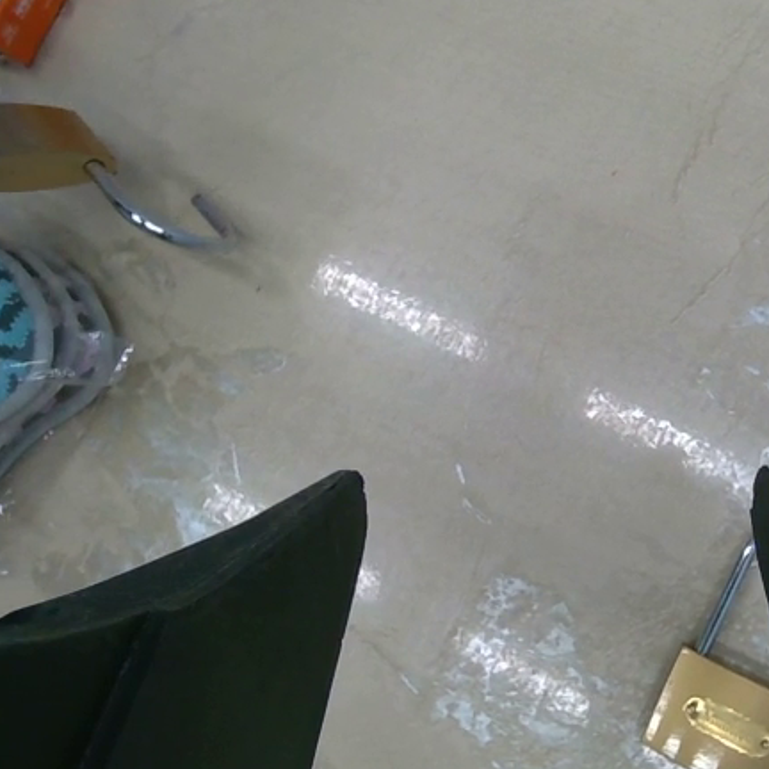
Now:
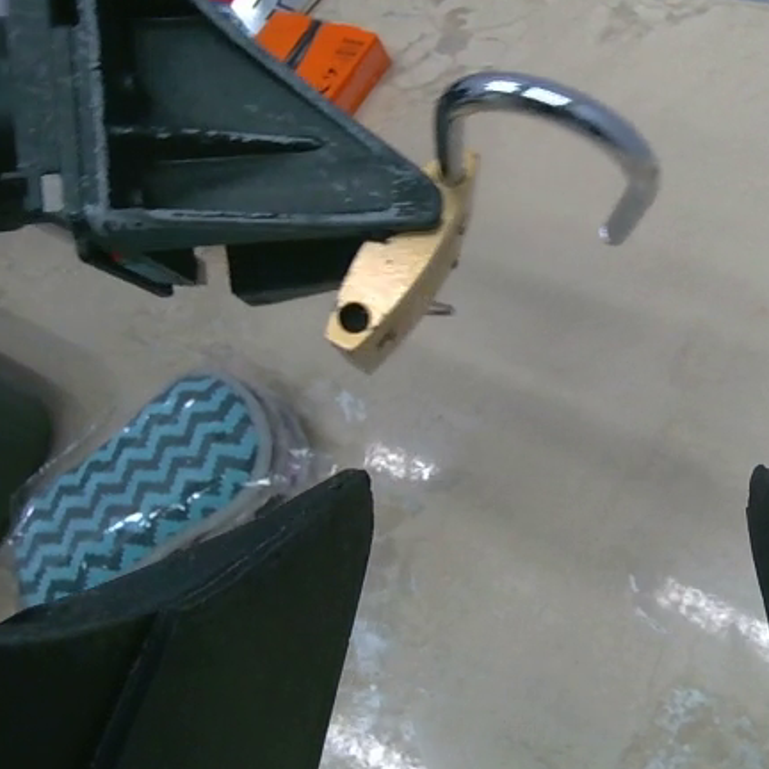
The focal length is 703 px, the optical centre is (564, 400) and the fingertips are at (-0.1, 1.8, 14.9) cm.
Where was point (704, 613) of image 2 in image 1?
[529, 504]
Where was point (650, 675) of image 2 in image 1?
[474, 564]
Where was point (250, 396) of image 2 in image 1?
[20, 269]
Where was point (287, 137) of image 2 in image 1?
out of view
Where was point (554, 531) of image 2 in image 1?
[381, 418]
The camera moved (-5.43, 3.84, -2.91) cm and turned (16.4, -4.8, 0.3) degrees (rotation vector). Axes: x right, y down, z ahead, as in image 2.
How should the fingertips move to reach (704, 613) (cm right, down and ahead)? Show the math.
In image 1: (529, 504)
Lens distortion: small
With the camera's turn undone = (529, 504) rotated by (-16.4, 4.8, -0.3) degrees = (589, 725)
Parallax in x = 589 - 704 = -115 px
Pixels from centre = 589 - 564 = 25 px
Depth = (focal length * move right - pixels from centre * move ahead) / parallax = (703 * (-5.43) - 25 * (-2.91)) / (-115) = (-3817.29 - (-72.75)) / (-115) = -3744.54 / (-115) = 32.6 cm
Right of the camera = (x - centre x) * depth / focal length = (704 - 564) * 32.6 / 703 = 6.5 cm
Down from the camera = (y - centre y) * depth / focal length = (613 - 400) * 32.6 / 703 = 9.9 cm
Offset = (right, down, depth) - fingertips = (6.5, 9.9, 32.6) - (-0.1, 1.8, 14.9) = (6.6, 8.1, 17.7) cm
Would closing now pinch that exact spot? no
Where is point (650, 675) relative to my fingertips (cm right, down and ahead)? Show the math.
In image 1: (474, 564)
Lens distortion: small
With the camera's turn undone = (474, 564) rotated by (-16.4, 4.8, -0.3) degrees = (528, 796)
Parallax in x = 528 - 650 = -122 px
Pixels from centre = 528 - 564 = -36 px
Depth = (focal length * move right - pixels from centre * move ahead) / parallax = (703 * (-5.43) - (-36) * (-2.91)) / (-122) = (-3817.29 - 104.76) / (-122) = -3922.05 / (-122) = 32.1 cm
Right of the camera = (x - centre x) * depth / focal length = (650 - 564) * 32.1 / 703 = 3.9 cm
Down from the camera = (y - centre y) * depth / focal length = (675 - 400) * 32.1 / 703 = 12.6 cm
Offset = (right, down, depth) - fingertips = (3.9, 12.6, 32.1) - (-0.1, 1.8, 14.9) = (4.0, 10.8, 17.2) cm
Would closing now pinch that exact spot? no
